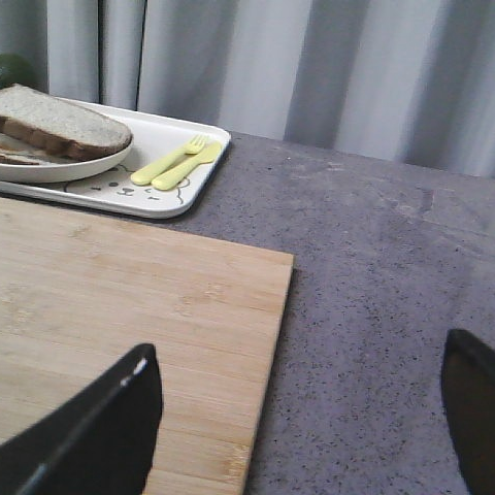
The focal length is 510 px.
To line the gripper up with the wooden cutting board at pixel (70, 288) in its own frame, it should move 16.2 centimetres to the left and 8.8 centimetres down.
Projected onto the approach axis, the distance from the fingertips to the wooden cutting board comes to 22.2 centimetres.
